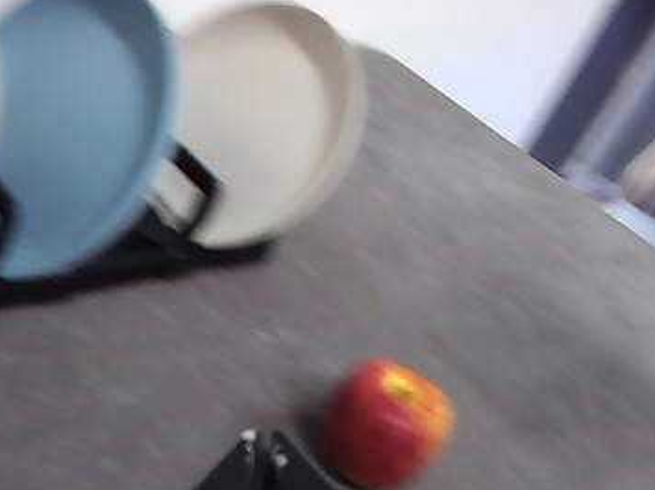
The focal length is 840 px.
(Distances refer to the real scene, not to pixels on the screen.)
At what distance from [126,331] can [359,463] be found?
0.172 m

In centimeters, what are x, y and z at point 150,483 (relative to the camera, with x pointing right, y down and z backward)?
(-9.5, 12.9, -44.2)

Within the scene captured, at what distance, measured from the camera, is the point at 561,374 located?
2.324 feet

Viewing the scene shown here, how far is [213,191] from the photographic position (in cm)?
58.8

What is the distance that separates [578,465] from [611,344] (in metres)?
0.200

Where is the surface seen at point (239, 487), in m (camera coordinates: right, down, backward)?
(-0.011, 0.032, -0.108)

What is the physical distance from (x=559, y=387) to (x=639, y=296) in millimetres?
250

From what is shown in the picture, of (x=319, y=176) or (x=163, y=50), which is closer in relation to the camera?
(x=163, y=50)

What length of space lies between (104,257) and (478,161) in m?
0.589

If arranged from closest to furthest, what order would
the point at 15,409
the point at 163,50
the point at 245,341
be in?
the point at 15,409 → the point at 163,50 → the point at 245,341

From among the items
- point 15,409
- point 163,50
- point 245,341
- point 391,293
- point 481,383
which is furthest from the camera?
point 391,293

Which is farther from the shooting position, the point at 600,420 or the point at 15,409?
the point at 600,420

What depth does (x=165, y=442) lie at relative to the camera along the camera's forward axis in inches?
18.53

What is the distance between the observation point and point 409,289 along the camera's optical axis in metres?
0.725

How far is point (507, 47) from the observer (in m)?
1.474

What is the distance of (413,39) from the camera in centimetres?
129.5

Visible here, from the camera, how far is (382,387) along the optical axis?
488mm

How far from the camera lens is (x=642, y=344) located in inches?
31.89

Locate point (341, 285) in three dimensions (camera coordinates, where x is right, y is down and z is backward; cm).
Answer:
(1.1, 3.3, -68.4)

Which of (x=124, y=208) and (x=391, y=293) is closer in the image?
(x=124, y=208)

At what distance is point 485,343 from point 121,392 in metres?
0.331

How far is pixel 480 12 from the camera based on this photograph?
4.465 feet

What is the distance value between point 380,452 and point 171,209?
0.820ft
